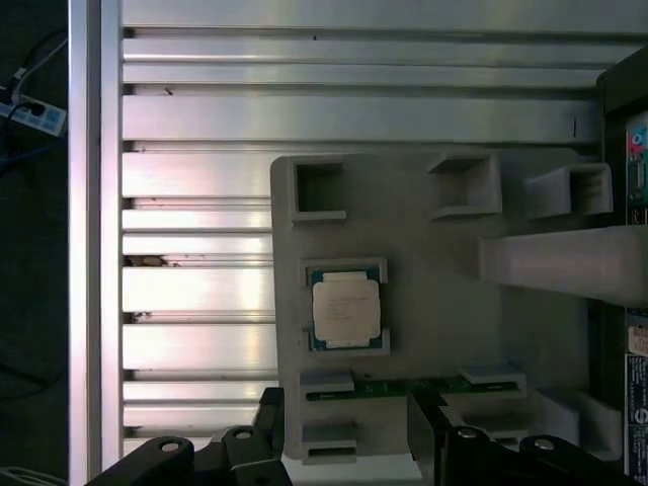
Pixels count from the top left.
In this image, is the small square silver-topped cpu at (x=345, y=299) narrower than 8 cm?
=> Yes.
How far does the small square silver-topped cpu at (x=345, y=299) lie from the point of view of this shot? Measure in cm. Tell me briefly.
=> The small square silver-topped cpu at (x=345, y=299) sits 25.8 cm from the camera.
